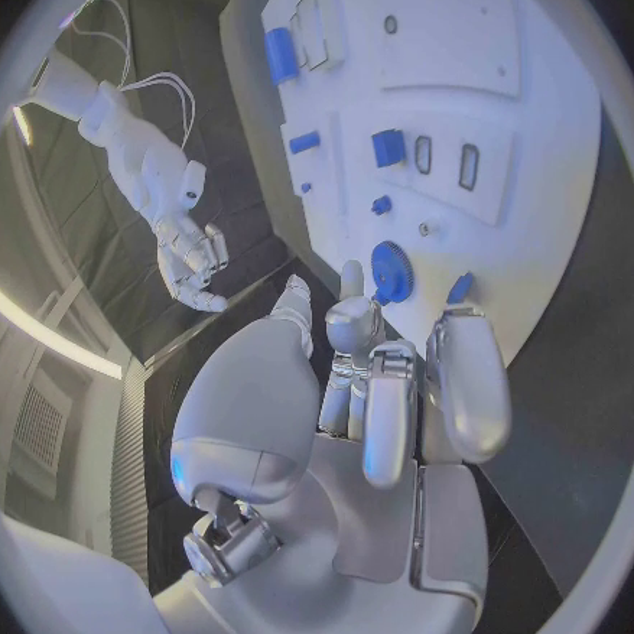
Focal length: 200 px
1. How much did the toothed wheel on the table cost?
I can't tell its price from a photo.
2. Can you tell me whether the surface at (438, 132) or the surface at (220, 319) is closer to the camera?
Closer: the surface at (438, 132)
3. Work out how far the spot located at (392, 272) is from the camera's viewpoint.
Roughly 20.7 cm.
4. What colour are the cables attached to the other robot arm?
The cables are white.
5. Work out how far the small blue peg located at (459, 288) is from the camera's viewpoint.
The camera is 12.9 cm from the small blue peg located at (459, 288).
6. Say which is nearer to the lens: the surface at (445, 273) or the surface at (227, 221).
It looks like the surface at (445, 273) is nearer.
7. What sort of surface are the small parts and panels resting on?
A white tabletop.
